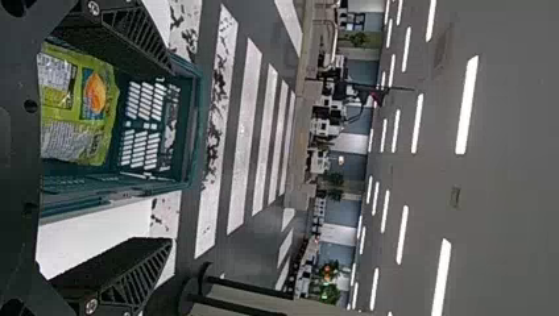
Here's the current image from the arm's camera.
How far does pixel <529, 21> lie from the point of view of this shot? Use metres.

That's 2.65 m.

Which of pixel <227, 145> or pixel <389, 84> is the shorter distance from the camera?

Pixel <227, 145>, it seems.

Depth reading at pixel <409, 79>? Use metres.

About 7.31 m from the camera.

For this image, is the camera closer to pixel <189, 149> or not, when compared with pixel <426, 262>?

Yes

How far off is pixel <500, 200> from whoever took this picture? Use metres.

Estimated at 2.71 m.

